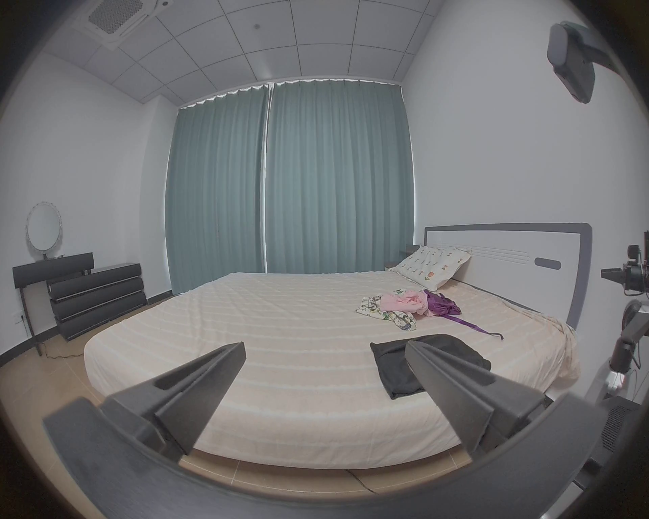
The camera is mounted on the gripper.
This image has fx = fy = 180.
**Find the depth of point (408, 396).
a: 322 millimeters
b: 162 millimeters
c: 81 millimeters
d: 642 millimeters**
a

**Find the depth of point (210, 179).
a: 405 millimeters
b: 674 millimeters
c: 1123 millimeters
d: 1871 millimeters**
d

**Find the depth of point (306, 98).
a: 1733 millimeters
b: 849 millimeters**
a

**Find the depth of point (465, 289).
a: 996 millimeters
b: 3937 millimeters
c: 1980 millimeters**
a

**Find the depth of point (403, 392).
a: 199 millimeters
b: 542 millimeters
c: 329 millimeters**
c

